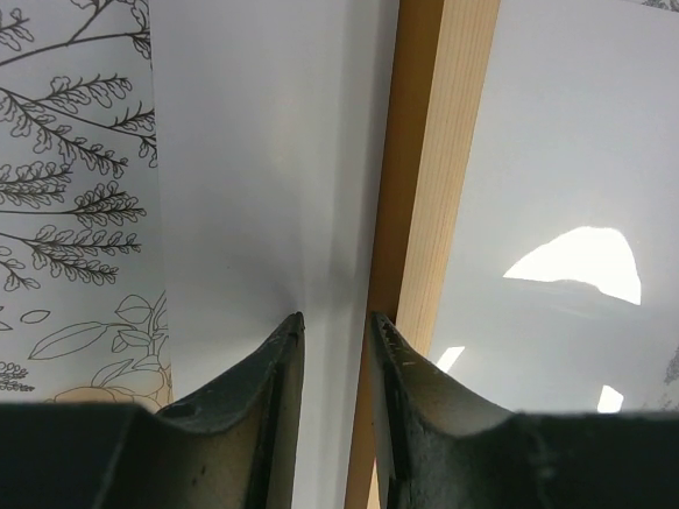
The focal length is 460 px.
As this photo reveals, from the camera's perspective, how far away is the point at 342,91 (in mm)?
122

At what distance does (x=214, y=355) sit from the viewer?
146 mm

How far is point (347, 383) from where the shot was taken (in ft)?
0.582

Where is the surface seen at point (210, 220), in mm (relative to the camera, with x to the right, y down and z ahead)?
(-35, -9, 124)

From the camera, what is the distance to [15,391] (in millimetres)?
125

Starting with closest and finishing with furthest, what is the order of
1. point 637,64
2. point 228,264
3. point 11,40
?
1. point 11,40
2. point 228,264
3. point 637,64

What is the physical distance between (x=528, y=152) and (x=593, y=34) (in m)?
0.040

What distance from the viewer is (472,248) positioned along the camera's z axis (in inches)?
6.67

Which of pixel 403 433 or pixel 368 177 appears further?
pixel 368 177

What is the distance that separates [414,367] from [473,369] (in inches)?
4.92

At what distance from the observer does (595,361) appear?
9.95 inches

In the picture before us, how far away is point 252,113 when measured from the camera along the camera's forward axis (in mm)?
115

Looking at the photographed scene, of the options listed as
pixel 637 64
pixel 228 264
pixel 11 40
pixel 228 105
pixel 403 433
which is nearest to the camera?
pixel 403 433

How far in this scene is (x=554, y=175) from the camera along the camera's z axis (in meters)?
0.167

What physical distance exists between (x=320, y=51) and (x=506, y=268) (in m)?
0.113

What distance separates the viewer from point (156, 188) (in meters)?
0.114

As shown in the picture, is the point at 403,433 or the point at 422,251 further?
the point at 422,251

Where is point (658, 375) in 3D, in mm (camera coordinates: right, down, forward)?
(211, 80, 296)

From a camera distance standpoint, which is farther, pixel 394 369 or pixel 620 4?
pixel 620 4

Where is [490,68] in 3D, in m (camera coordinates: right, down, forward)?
(0.045, -0.055, 0.136)

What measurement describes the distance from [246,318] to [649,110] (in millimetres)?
166

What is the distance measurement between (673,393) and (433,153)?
0.314m

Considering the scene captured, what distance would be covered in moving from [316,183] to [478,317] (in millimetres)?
100
